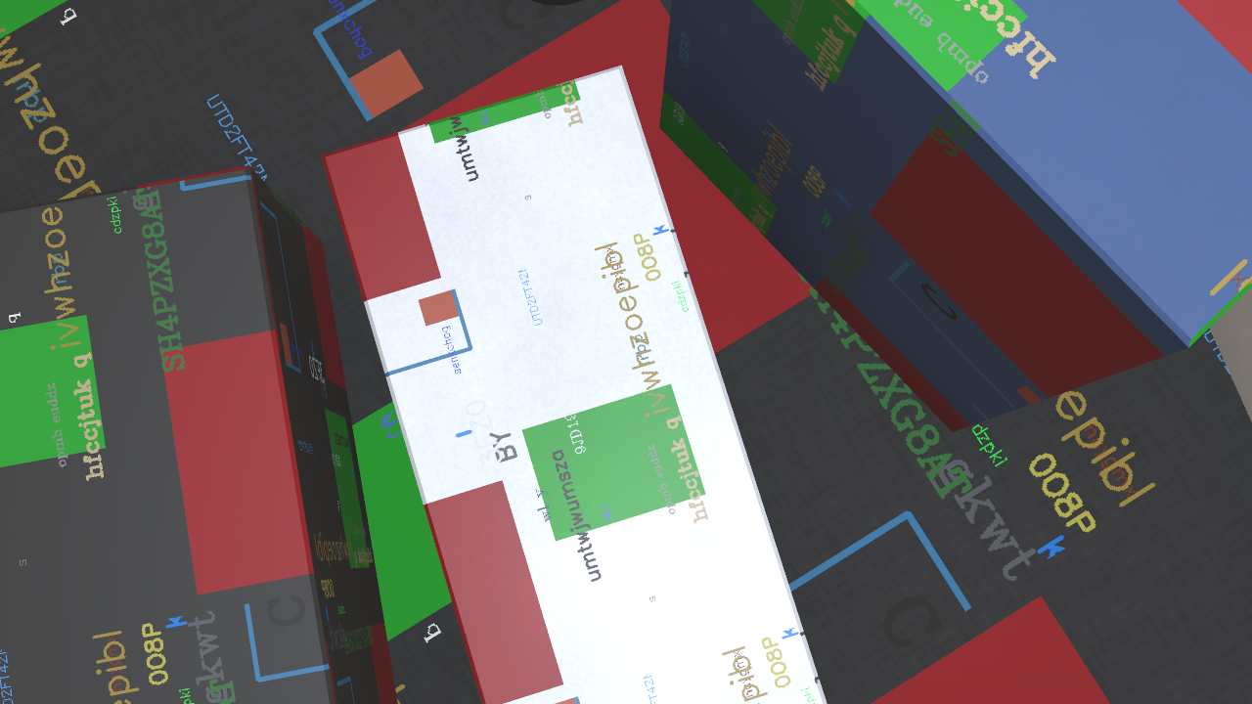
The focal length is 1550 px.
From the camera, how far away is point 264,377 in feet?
0.957

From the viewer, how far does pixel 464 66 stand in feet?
1.238

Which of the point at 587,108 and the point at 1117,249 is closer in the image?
the point at 1117,249

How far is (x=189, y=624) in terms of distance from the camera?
0.286 metres

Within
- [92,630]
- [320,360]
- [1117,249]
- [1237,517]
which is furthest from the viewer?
[1237,517]

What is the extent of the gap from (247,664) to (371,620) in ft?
0.190

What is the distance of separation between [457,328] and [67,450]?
0.076 meters

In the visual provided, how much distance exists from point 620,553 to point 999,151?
4.31 inches

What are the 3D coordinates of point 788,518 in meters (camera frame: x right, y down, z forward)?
(0.038, 0.039, 0.364)

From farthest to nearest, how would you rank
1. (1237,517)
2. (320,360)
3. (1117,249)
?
1. (1237,517)
2. (320,360)
3. (1117,249)

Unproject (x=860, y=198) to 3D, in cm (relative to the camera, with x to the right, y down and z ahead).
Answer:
(4.3, -2.8, 28.5)

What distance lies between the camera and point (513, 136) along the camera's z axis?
0.974 feet

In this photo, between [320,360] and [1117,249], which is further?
[320,360]

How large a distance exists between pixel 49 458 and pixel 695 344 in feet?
0.402

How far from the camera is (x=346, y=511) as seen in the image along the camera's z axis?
0.336 metres

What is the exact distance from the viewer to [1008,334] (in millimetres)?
275

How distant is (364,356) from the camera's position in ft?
1.208

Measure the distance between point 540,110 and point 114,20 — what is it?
0.457 feet

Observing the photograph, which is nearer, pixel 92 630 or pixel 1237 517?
pixel 92 630

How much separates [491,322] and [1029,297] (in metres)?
0.100

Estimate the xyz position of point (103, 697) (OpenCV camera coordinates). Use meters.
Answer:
(-0.096, 0.063, 0.284)

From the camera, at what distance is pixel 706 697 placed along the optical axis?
284 mm

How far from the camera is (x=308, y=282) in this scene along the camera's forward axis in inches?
13.42
